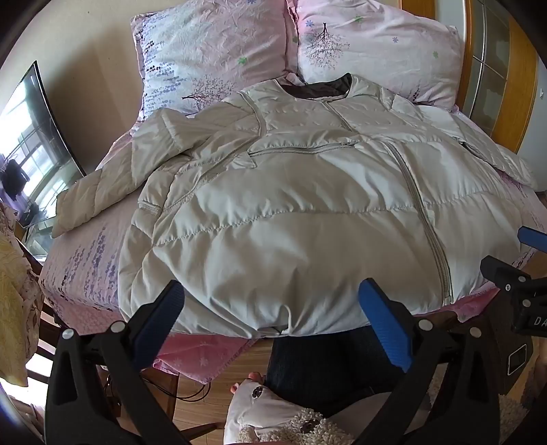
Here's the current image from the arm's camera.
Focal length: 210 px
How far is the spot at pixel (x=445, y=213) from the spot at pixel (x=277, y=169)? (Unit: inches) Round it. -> approx. 7 inches
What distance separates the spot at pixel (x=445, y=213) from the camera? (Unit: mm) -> approx. 161 millimeters
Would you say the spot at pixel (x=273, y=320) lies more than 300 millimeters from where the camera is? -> no
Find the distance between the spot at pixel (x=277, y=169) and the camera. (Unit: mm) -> approx. 192 millimeters
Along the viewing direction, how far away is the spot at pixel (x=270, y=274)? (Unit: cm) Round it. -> approx. 12 centimeters
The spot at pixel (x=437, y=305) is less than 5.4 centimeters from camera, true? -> no
